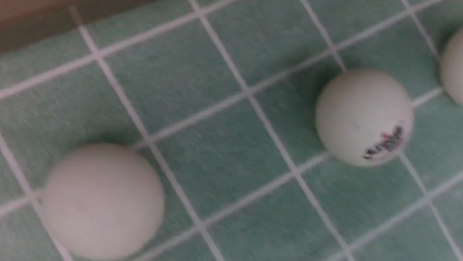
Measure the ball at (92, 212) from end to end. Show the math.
Actual size ~ 4.1 cm
Endpoints: (61, 244), (145, 160)
Size in pixels = sqrt((145 - 61)**2 + (244 - 160)**2) = 119 px
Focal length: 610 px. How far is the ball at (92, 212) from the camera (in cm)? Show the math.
Distance from the camera = focal length * actual size / size in pixels = 610 * 4.1 / 119 = 21.0 cm
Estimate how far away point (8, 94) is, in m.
0.236
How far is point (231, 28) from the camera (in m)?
0.271
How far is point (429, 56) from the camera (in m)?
0.300
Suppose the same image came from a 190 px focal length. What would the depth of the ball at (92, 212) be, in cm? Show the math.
Distance from the camera = focal length * actual size / size in pixels = 190 * 4.1 / 119 = 6.5 cm
